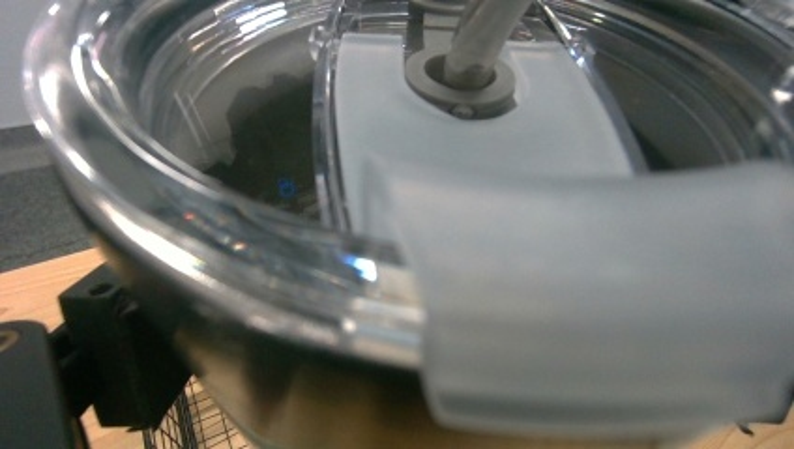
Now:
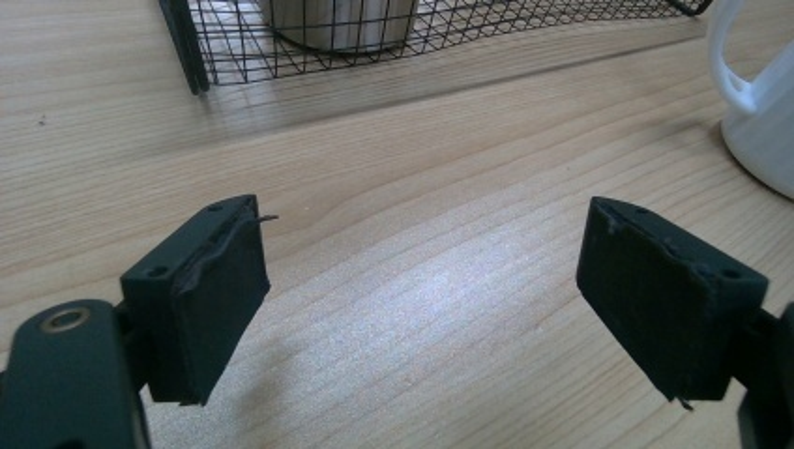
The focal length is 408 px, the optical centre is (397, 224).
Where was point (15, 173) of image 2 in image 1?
out of view
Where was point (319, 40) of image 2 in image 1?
out of view
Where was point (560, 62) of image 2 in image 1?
out of view
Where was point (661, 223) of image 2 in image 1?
on the gripper
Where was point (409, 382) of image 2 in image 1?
out of view
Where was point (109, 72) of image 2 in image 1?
out of view
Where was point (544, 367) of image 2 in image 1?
out of view
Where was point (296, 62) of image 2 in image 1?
out of view
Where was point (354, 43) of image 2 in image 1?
out of view
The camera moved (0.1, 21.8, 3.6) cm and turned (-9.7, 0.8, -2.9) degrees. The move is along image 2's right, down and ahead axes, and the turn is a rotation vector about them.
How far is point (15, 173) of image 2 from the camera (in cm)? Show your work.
Same point in image 1: out of view, so can't triangulate
Estimated depth: about 14.7 cm
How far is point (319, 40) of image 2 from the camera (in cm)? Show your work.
Same point in image 1: out of view, so can't triangulate
Estimated depth: about 20.3 cm
